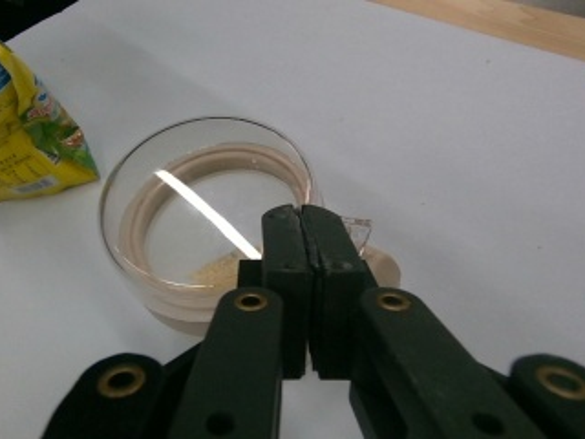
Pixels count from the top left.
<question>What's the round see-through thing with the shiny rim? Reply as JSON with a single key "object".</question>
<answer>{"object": "clear round container"}</answer>
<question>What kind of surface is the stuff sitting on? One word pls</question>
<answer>Table</answer>
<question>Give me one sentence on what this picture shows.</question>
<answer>A closed black gripper is in front of a clear round container on a white surface, with part of a yellow packet at the left edge.</answer>
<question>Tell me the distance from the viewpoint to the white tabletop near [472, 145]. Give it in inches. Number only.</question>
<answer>10.7</answer>
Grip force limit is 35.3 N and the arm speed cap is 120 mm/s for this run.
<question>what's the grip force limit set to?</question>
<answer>The grip force limit is 35.3 N.</answer>
